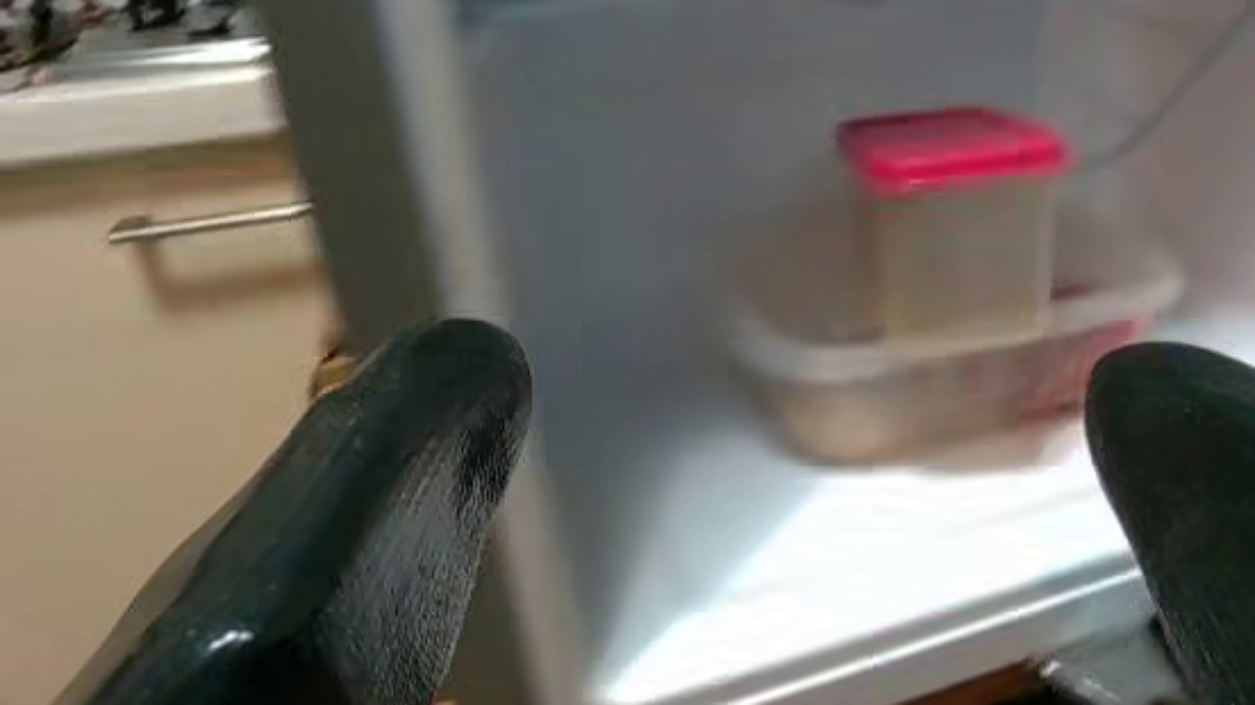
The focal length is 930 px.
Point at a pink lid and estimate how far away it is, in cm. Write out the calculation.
Position in the image: (901, 153)
Edge pixels: (847, 160), (1057, 136)
Size in pixels = √((1057 - 847)² + (160 - 136)²) = 211 px
True size ≈ 7.0 cm
Depth = focal length · true size / size in pixels = 930 · 7.0 / 211 = 30.9 cm
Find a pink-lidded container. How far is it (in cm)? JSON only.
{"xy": [958, 183], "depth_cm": 29.6}
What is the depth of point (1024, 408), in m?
0.364
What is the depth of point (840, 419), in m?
0.345
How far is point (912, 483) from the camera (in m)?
0.344
